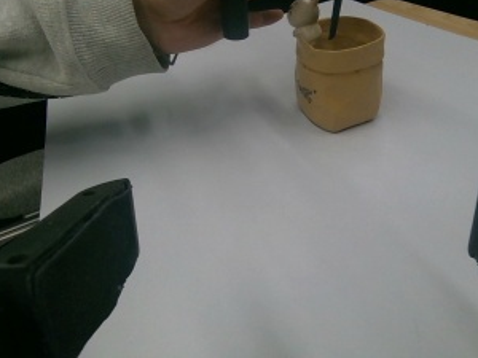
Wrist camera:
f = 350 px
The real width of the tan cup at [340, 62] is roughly 73 millimeters.
